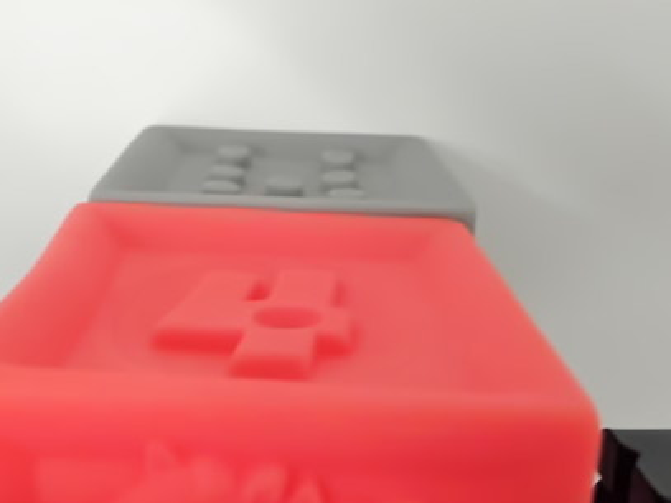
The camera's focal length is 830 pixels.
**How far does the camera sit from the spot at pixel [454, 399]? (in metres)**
0.071 m.

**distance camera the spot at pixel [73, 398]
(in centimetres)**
6.7 cm.

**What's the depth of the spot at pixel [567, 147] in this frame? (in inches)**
6.7 in.

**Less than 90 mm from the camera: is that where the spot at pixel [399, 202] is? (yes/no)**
No.

